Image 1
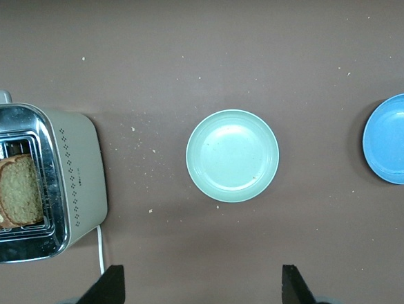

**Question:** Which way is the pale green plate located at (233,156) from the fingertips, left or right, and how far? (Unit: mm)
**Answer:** right 36

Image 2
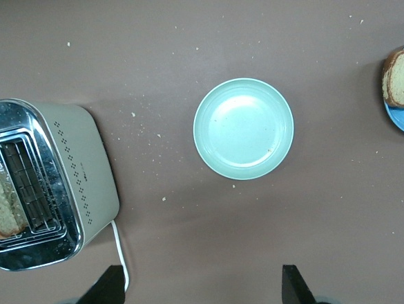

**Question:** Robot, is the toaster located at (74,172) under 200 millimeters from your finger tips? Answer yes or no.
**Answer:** no

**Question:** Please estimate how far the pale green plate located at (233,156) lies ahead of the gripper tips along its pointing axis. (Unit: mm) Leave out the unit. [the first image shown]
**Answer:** 431

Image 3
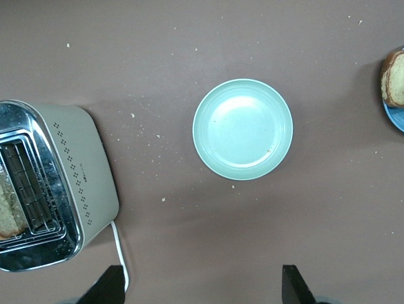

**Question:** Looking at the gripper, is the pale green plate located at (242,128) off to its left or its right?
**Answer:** right

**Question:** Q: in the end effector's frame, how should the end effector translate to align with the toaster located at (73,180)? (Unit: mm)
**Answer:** left 214, then up 24

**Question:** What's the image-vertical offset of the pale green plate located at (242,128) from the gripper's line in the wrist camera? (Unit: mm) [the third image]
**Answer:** up 111

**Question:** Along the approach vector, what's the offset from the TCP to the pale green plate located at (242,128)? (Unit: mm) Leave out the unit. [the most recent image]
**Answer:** 393

